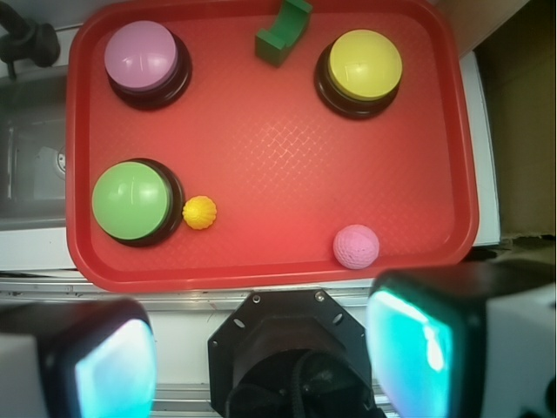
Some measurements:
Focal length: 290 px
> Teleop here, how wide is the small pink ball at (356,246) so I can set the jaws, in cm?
about 4.3 cm
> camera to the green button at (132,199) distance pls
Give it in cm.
about 25.4 cm
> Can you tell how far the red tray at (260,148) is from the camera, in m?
about 0.294 m
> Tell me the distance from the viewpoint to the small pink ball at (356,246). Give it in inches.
about 10.3 in
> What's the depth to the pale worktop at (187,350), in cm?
about 28.8 cm
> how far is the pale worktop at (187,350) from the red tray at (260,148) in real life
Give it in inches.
about 8.6 in
